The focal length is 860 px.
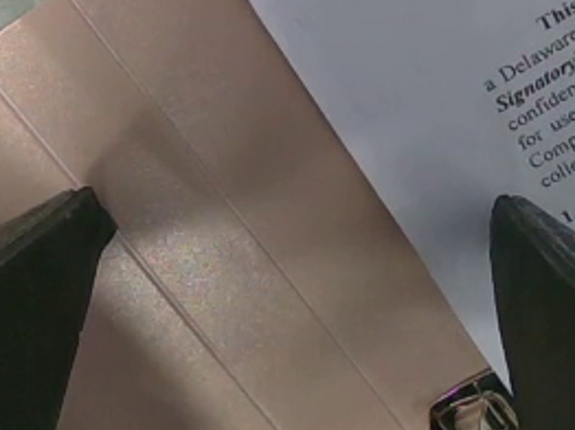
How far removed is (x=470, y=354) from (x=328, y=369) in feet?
0.09

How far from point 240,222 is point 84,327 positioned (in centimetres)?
3.6

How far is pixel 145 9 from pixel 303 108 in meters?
0.03

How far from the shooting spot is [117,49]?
0.14 metres

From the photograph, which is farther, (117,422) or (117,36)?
(117,422)

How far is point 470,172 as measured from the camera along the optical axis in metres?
0.15

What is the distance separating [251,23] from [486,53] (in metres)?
0.04

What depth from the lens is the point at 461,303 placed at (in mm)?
160

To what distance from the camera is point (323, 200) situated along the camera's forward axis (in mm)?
152

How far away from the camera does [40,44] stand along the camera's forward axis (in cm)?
14.0

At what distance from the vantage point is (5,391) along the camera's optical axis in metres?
0.12

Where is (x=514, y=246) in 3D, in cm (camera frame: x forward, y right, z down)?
(13.0, 3.4, 0.5)

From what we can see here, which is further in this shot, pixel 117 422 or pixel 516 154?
pixel 117 422

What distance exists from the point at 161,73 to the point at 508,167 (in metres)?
0.06

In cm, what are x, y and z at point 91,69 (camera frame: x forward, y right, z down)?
(14.2, -3.2, -2.4)

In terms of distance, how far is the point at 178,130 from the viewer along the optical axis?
0.15m

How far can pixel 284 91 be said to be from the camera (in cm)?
14.3

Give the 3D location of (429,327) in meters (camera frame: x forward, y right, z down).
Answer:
(0.163, 0.027, 0.021)

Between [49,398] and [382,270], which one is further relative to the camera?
[382,270]

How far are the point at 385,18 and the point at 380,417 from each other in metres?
0.08

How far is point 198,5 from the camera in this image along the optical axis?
5.38 inches
